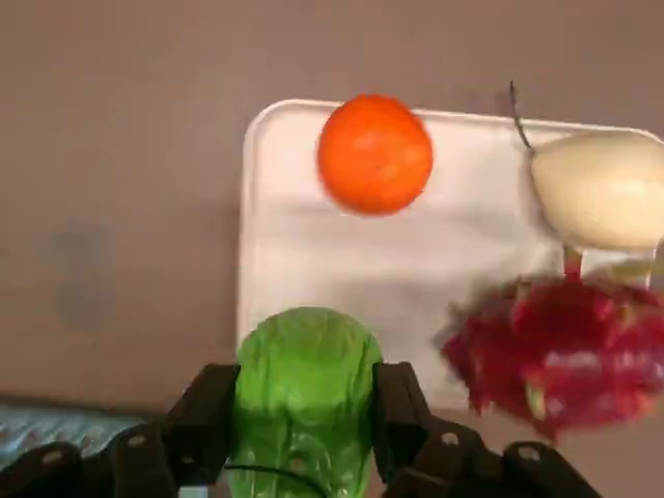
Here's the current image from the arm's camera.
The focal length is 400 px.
<question>What depth does the camera see point (248,56) at, in m?</question>
<answer>0.280</answer>
<question>What depth does the camera see point (515,113) at, in m?</question>
<answer>0.282</answer>
<question>What depth does the camera see point (195,166) at, in m?</question>
<answer>0.292</answer>
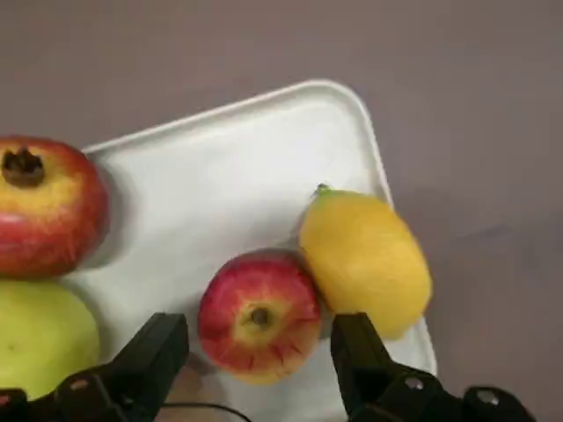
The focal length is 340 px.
<question>What depth does the camera see point (237,42) at, in m?</question>
<answer>0.223</answer>
<question>What depth does the camera see point (513,353) at, in m?</question>
<answer>0.223</answer>
<question>What depth does the camera see point (462,156) at, in m?</question>
<answer>0.221</answer>
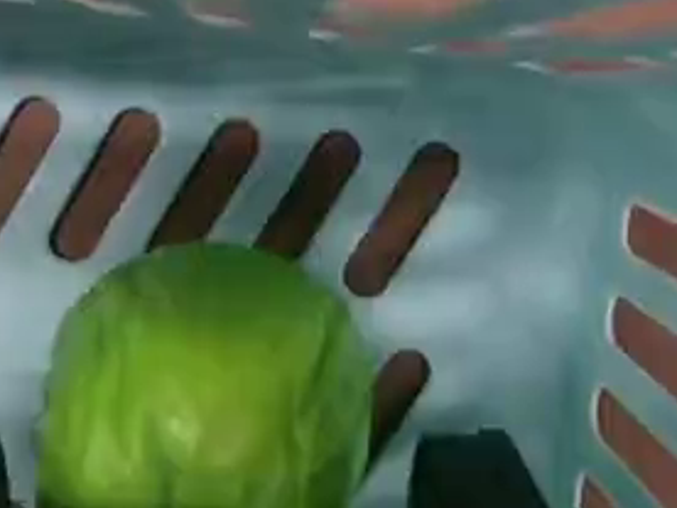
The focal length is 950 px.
<question>What depth does the camera see point (349,207) at, in m?</question>
<answer>0.208</answer>
<question>What depth does the camera see point (18,212) at, in m?</question>
<answer>0.205</answer>
<question>What depth does the camera see point (393,283) at, in m?</question>
<answer>0.213</answer>
